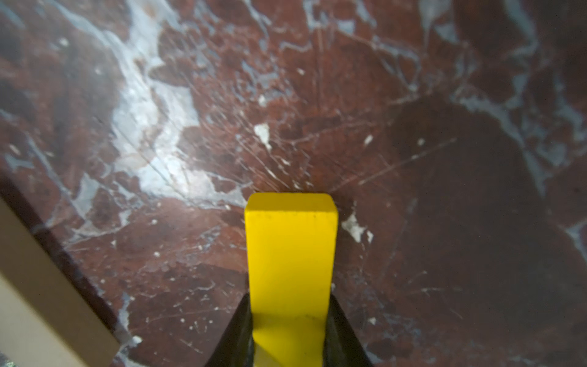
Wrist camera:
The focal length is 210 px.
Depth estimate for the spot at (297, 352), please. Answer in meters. 0.084
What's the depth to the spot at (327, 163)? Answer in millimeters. 75
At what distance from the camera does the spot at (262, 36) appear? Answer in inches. 2.4
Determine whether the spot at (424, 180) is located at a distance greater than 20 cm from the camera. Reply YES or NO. NO
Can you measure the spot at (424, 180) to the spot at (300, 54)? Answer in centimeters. 6.1
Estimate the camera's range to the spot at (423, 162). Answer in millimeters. 75
